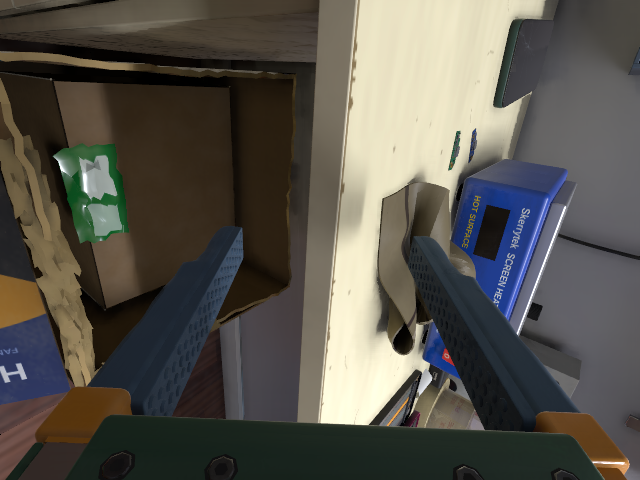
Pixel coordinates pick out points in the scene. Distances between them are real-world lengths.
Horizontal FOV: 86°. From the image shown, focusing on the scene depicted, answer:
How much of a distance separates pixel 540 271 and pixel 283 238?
1.391ft

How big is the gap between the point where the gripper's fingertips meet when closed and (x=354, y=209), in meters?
0.03

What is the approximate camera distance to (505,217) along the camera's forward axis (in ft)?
1.00

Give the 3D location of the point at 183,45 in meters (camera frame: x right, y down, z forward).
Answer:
(-0.179, -0.255, 0.452)

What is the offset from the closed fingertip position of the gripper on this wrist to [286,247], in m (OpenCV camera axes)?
(-0.066, 0.011, 0.476)

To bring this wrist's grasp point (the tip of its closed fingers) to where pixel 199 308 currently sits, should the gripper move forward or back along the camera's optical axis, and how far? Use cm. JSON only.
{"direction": "back", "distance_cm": 6.2}

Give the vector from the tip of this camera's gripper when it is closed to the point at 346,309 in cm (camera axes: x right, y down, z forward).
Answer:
(1.3, 4.1, 5.1)

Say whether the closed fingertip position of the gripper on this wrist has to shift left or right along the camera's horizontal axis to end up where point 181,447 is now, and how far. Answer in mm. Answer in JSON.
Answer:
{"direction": "left", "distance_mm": 25}

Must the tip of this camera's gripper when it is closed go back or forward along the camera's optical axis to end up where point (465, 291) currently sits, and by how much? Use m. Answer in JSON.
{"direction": "back", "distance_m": 0.048}

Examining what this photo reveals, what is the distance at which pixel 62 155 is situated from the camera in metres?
0.44

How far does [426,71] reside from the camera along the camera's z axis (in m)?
0.20

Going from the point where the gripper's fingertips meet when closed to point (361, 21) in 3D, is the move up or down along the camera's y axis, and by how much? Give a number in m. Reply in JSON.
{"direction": "up", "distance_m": 0.095}

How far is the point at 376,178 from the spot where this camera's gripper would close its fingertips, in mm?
56

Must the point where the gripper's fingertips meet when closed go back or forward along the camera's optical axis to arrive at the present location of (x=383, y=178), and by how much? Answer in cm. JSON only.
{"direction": "forward", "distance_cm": 3.6}

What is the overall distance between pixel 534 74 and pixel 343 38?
0.37 metres

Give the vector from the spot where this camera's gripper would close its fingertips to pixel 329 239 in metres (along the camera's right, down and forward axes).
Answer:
(0.002, -0.004, 0.016)

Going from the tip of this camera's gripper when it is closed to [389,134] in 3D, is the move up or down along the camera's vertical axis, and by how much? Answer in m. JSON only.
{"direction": "up", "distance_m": 0.062}

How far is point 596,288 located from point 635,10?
13.59 inches

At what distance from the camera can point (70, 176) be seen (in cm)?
45.0

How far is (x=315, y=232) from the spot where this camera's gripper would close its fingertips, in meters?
0.02
